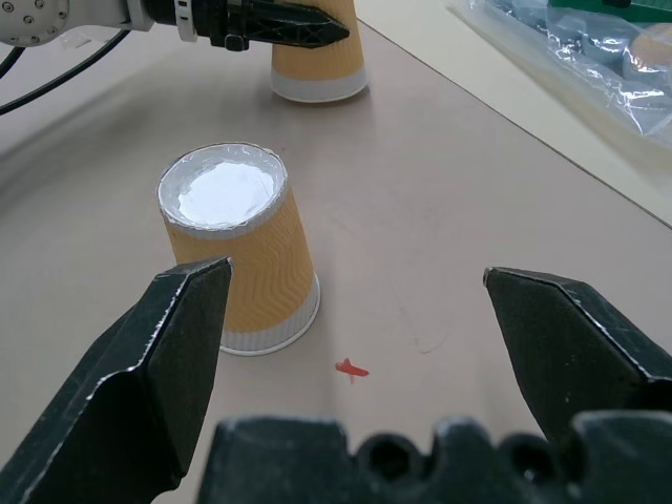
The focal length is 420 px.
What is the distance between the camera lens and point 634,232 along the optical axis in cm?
25.4

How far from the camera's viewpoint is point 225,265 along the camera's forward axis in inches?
3.96

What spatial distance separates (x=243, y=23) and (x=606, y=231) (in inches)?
11.05

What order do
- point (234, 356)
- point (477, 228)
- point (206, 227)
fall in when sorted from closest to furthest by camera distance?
point (206, 227), point (234, 356), point (477, 228)

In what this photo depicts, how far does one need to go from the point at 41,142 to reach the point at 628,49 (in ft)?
1.532

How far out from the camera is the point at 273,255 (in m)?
0.178

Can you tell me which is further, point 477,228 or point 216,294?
point 477,228

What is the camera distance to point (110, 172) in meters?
0.299

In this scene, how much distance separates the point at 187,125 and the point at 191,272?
0.958ft

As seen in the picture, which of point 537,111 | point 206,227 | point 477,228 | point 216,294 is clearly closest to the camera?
point 216,294

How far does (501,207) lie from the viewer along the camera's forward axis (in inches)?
10.63

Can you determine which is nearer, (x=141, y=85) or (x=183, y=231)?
(x=183, y=231)

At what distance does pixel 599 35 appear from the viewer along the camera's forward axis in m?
0.339

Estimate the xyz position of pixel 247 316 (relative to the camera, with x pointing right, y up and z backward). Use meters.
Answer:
(-0.039, -0.030, -0.192)

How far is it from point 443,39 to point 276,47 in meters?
0.194

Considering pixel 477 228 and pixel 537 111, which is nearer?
pixel 477 228

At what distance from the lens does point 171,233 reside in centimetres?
16.9

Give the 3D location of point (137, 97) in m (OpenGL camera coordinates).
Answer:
(-0.171, 0.136, -0.364)

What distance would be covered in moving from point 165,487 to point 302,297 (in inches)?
5.57

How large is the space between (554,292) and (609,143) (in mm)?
295

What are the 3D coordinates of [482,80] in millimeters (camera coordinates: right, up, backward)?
(136, 153, -369)

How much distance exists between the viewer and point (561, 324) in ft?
0.238

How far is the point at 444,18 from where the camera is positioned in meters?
0.452
